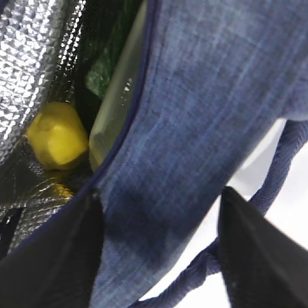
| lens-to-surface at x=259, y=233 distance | 0.085 m |
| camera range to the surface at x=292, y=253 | 0.076 m |
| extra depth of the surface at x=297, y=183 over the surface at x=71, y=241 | 0.137 m |
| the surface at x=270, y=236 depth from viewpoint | 0.084 m |
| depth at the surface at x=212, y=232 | 0.255 m |
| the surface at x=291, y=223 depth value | 0.224 m |
